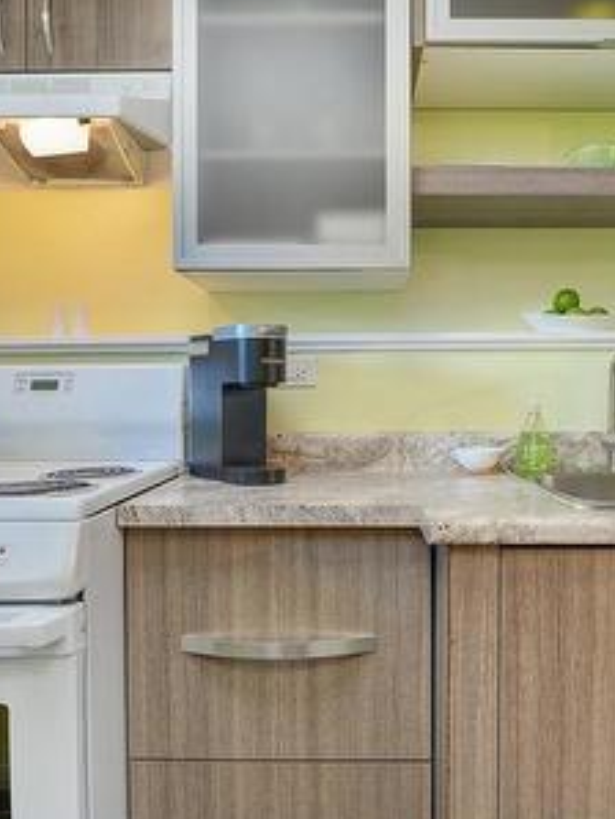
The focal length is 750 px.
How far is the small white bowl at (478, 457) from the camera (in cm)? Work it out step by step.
Edges: (451, 453), (506, 453)
True size ≈ 13.0 cm
Size in the image = 506 - 451 = 55 px
Depth = focal length * true size / size in the image = 750 * 13.0 / 55 = 177.3 cm
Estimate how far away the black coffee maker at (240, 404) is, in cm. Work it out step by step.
Edges: (240, 324), (236, 484)
True size ≈ 34.7 cm
Size in the image = sqrt((240 - 236)^2 + (484 - 324)^2) = 160 px
Depth = focal length * true size / size in the image = 750 * 34.7 / 160 = 162.7 cm
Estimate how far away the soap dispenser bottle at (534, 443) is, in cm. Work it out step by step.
Edges: (540, 408), (520, 476)
True size ≈ 16.9 cm
Size in the image = sqrt((540 - 520)^2 + (476 - 408)^2) = 71 px
Depth = focal length * true size / size in the image = 750 * 16.9 / 71 = 178.5 cm
